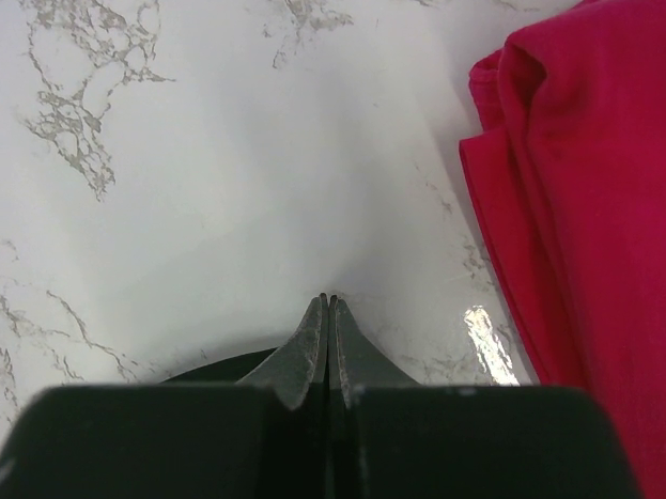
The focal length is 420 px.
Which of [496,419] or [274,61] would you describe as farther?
[274,61]

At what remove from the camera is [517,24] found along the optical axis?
0.468 ft

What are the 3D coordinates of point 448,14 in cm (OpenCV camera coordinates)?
(4.1, -8.3, 14.6)

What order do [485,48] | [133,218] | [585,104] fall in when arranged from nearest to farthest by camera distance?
[585,104]
[485,48]
[133,218]

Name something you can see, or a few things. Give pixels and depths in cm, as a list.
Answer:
- folded crimson t-shirt (593,207): 10.8 cm

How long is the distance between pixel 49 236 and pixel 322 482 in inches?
6.36

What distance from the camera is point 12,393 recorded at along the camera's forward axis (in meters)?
0.177

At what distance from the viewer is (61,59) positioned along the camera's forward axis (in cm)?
17.1

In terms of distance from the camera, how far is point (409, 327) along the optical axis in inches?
5.89

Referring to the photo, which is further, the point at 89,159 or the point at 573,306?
the point at 89,159

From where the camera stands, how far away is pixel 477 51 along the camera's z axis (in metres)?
0.145

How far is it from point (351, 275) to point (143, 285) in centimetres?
8.3

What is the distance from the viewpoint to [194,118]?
0.532 feet

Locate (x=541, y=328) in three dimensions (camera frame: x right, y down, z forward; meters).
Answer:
(0.065, 0.025, 0.129)

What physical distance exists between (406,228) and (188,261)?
3.33 inches

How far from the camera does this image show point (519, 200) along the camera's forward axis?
0.408 ft

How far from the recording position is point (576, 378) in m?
0.123

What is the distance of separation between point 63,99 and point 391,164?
13.8 cm
